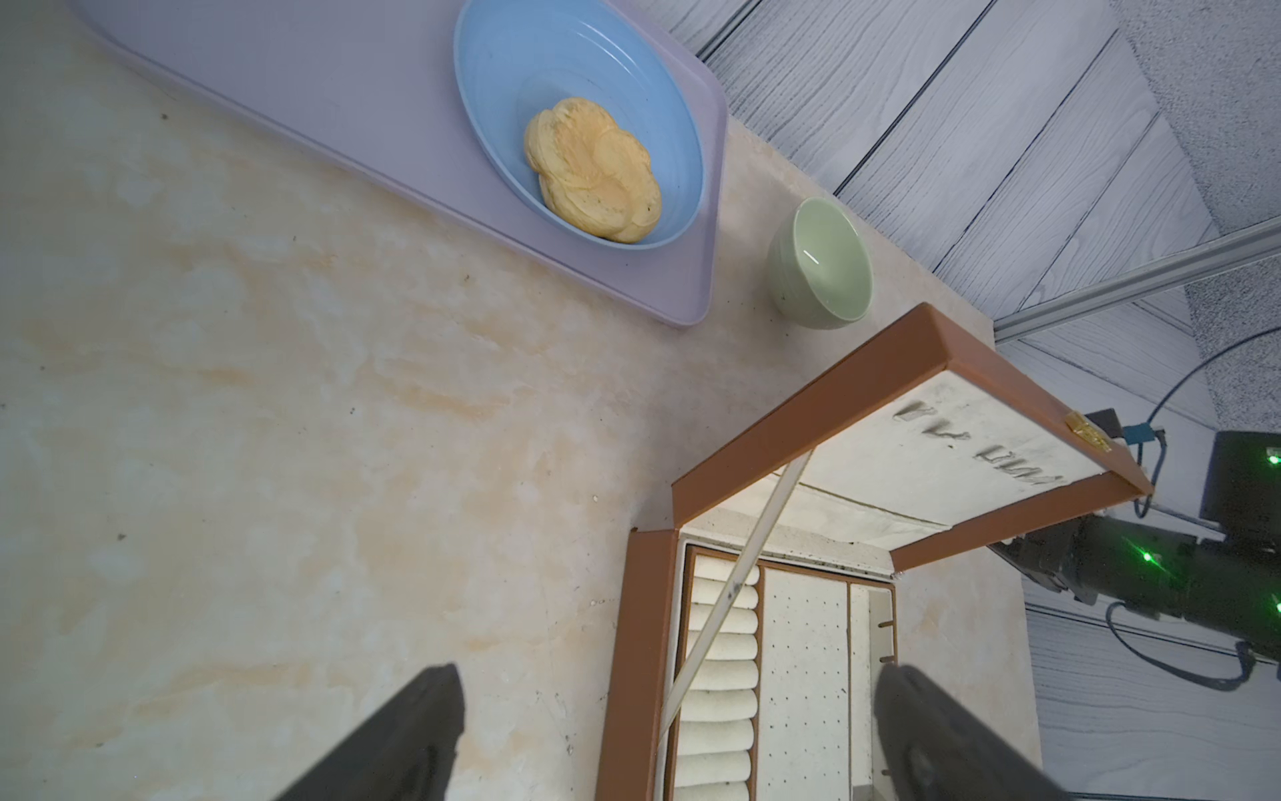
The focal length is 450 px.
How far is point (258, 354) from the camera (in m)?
0.22
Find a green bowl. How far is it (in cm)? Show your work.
Position in the image: (820, 262)
Edge pixels: (819, 197), (819, 328)
Size in the image = 328 - 197 = 131 px
True size ~ 11.9 cm
Depth = focal length * true size / size in the image = 450 * 11.9 / 131 = 40.9 cm
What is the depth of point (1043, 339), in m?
0.72
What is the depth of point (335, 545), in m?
0.22
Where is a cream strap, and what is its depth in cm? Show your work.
Position in the image: (754, 546)
Edge pixels: (662, 721), (801, 454)
Size in the image = sqrt((801 - 662)**2 + (721 - 454)**2) = 301 px
True size ~ 15.2 cm
Depth = focal length * true size / size in the image = 450 * 15.2 / 301 = 22.7 cm
